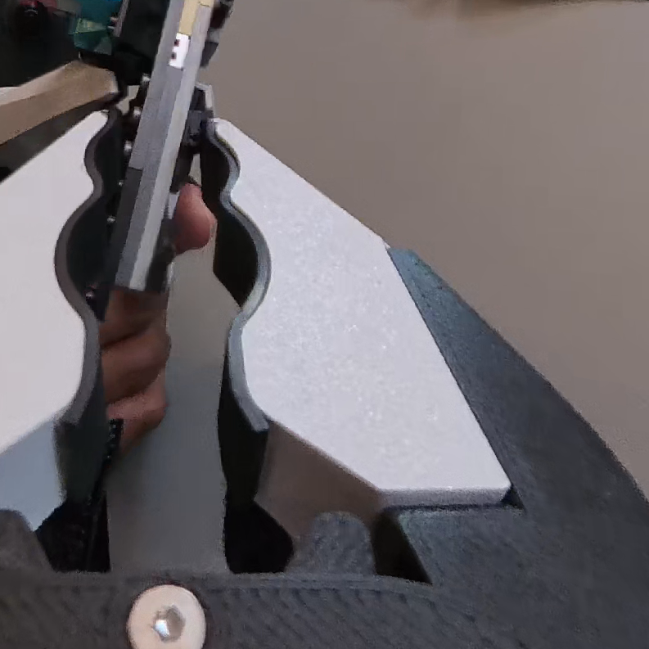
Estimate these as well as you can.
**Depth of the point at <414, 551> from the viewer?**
6.9 centimeters

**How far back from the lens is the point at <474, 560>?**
7.0 centimeters

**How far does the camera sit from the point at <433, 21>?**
35.3 centimeters

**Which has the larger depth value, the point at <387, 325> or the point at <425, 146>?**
the point at <425, 146>

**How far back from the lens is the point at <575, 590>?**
7.1 centimeters

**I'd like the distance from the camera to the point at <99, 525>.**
27.1 centimeters

